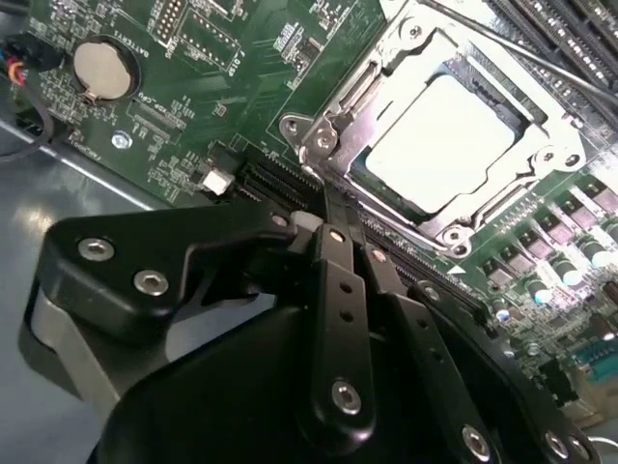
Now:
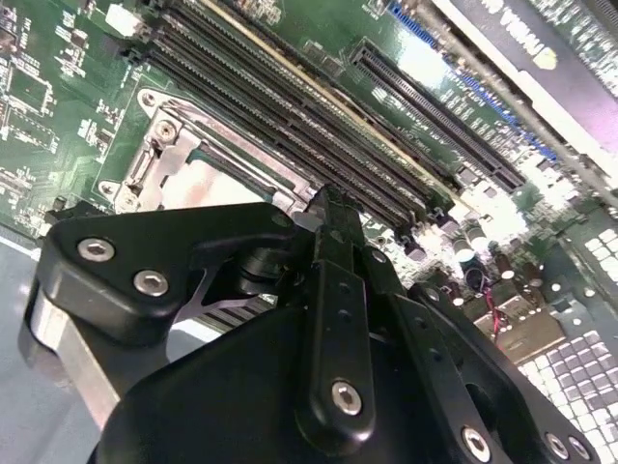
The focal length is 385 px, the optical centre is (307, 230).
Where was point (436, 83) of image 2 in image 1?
out of view
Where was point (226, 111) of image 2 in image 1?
[497, 7]
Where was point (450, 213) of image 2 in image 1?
out of view
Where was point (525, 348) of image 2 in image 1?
out of view
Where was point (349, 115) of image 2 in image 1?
out of view
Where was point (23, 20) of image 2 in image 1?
out of view
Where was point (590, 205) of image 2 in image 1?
out of view
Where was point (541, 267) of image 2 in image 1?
out of view
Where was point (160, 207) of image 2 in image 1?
[365, 148]
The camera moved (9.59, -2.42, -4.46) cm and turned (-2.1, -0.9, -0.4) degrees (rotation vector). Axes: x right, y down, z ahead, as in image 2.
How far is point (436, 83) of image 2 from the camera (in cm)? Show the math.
Match in image 1: out of view, so can't triangulate
Depth by eye ~ 14.8 cm
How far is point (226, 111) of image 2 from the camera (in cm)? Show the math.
Match in image 1: (497, 7)
Lens distortion: small
Without the rotation = (497, 7) rotated by (2.1, 0.9, 0.4) degrees = (511, -13)
Parallax in x = 511 - 226 = 285 px
Pixels from centre = 511 - 307 = 204 px
Depth = (focal length * move right - pixels from centre * move ahead) / parallax = (385 * 9.59 - 204 * (-4.46)) / 285 = (3692.15 - (-909.84)) / 285 = 4601.99 / 285 = 16.1 cm
